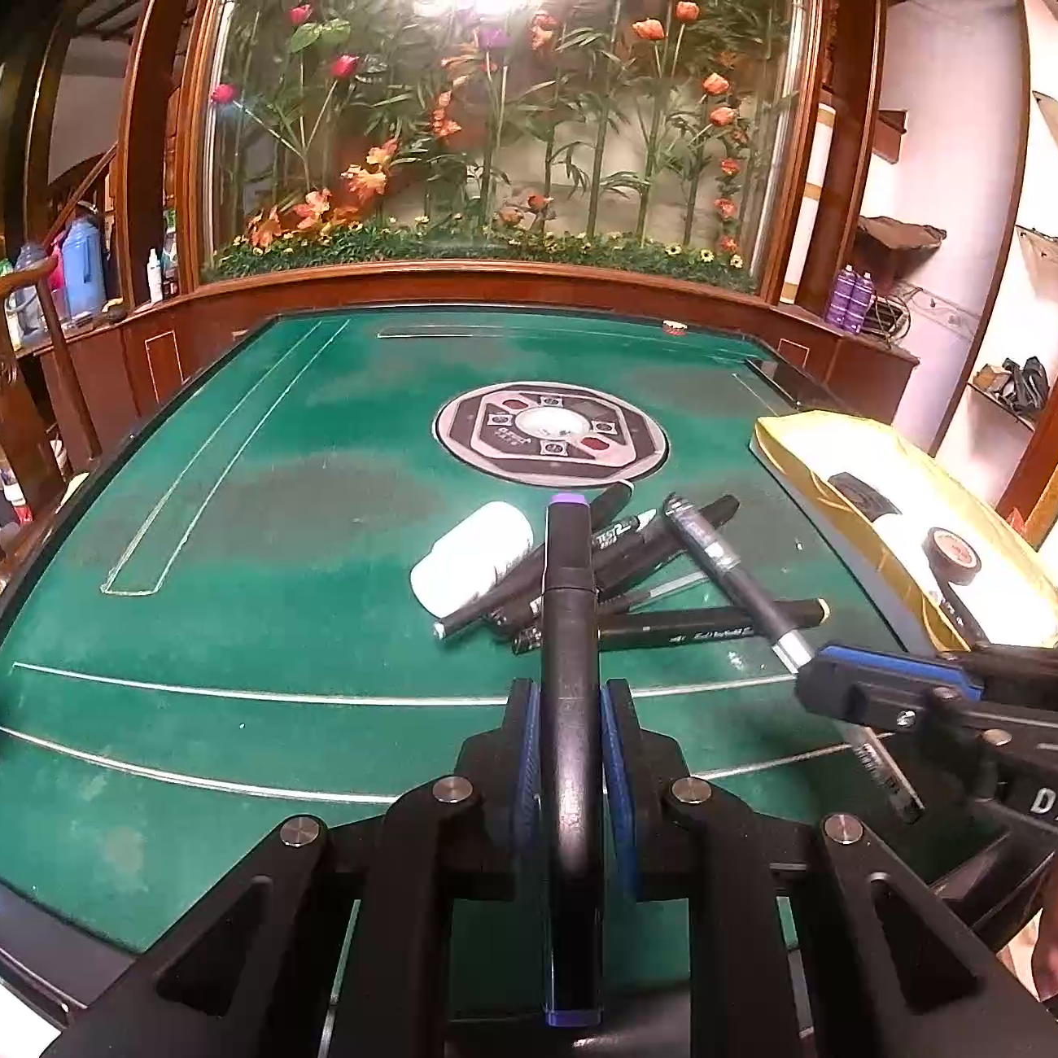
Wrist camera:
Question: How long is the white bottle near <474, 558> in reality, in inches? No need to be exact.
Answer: 3 inches

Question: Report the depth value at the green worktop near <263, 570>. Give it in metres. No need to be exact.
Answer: 0.25 metres

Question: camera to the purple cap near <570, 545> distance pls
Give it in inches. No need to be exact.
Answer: 6 inches

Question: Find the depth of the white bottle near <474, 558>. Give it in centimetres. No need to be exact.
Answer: 23 centimetres

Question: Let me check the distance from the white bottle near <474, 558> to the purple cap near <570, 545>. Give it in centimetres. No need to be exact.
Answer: 10 centimetres

